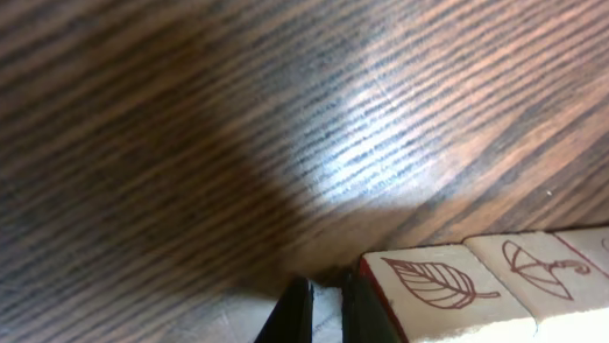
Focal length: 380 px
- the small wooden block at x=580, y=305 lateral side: right
